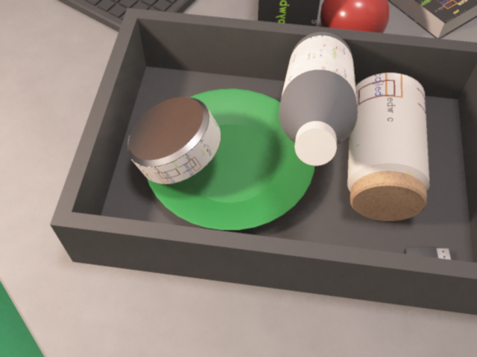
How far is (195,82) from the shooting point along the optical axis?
629 mm

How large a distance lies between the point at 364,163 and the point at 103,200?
25.0cm

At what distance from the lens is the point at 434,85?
1.982 ft

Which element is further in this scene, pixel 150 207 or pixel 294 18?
pixel 294 18

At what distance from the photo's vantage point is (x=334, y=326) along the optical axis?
1.588 ft

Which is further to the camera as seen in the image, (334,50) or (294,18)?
(294,18)

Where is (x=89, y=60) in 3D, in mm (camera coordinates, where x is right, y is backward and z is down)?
(-174, -650, -138)

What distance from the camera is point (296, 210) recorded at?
0.541 meters

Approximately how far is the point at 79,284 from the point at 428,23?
49.7 centimetres

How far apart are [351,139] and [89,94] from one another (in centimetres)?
29.5

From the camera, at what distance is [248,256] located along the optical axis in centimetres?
45.1

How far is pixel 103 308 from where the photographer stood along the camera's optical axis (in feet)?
1.613

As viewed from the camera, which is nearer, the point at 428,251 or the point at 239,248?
the point at 239,248

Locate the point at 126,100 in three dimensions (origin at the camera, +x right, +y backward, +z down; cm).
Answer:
(-11.6, -57.7, -8.1)

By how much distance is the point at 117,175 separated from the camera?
1.843 ft

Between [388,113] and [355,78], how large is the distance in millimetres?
110

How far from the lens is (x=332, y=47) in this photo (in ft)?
1.707

